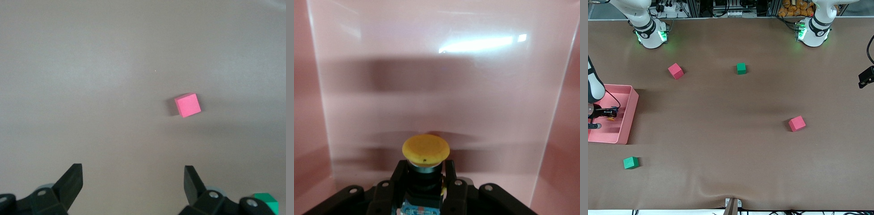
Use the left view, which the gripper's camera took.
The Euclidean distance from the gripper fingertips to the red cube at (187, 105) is 0.403 m.
